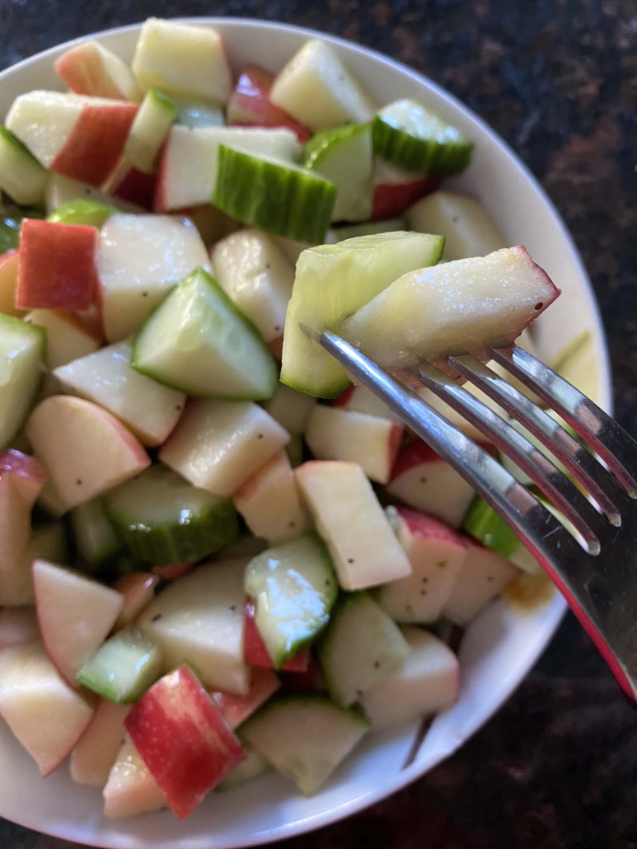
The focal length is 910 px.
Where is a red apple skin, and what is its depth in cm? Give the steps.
Location: (183, 739)
Edge pixels: (164, 677), (201, 800)
Size in the image = sqrt((201 - 164)^2 + (800 - 677)^2) = 128 px
Real size: about 2.2 cm
Distance = focal length * real size / size in the image = 910 * 2.2 / 128 = 15.6 cm
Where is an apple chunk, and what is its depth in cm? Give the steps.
Location: (451, 308)
Edge pixels: (348, 339), (550, 281)
Size in the image = sqrt((550 - 348)^2 + (339 - 281)^2) = 210 px
Real size: about 2.7 cm
Distance = focal length * real size / size in the image = 910 * 2.7 / 210 = 11.7 cm
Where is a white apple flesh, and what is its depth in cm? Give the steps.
Location: (203, 625)
Edge pixels: (193, 572), (218, 689)
Size in the image = sqrt((218 - 193)^2 + (689 - 572)^2) = 120 px
Real size: about 2.2 cm
Distance = focal length * real size / size in the image = 910 * 2.2 / 120 = 16.7 cm
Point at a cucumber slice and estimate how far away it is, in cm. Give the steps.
Location: (340, 298)
Edge pixels: (281, 379), (398, 232)
Size in the image = sqrt((398 - 281)^2 + (379 - 232)^2) = 188 px
Real size: about 2.5 cm
Distance = focal length * real size / size in the image = 910 * 2.5 / 188 = 12.1 cm
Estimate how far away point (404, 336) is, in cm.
11.8
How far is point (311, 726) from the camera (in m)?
0.17
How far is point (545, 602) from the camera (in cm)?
16.7
